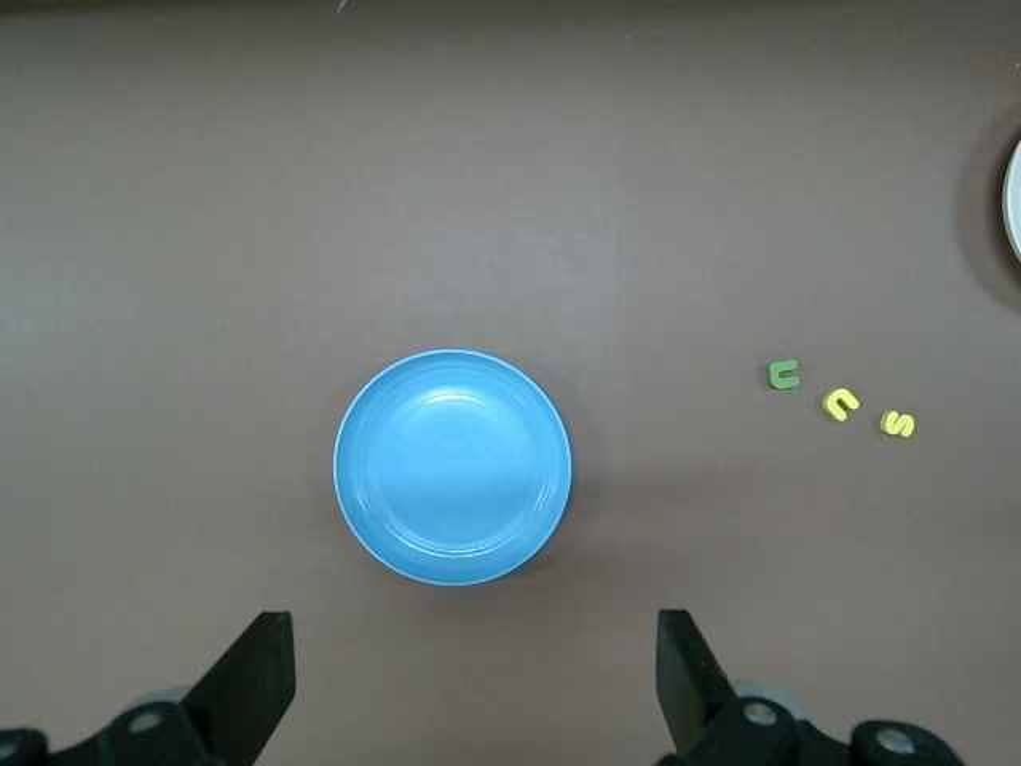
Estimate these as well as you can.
the blue plate @ column 452, row 455 width (real): 197 millimeters
the blue plate @ column 452, row 455 depth value: 529 millimeters
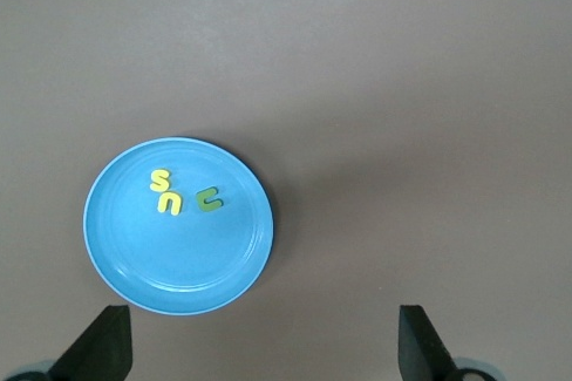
the blue plate @ column 178, row 222 depth value: 495 millimeters
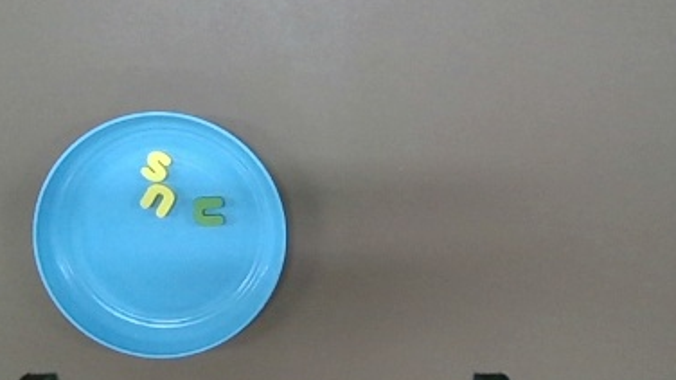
the blue plate @ column 157, row 287 depth value: 569 millimeters
